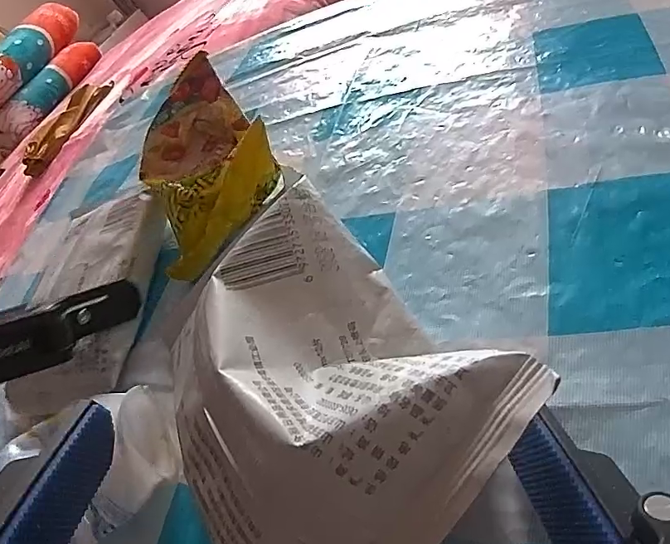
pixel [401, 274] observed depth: 16.8 cm
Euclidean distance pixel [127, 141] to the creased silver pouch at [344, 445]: 37.7 cm
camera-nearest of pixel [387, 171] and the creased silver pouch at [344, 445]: The creased silver pouch at [344, 445]
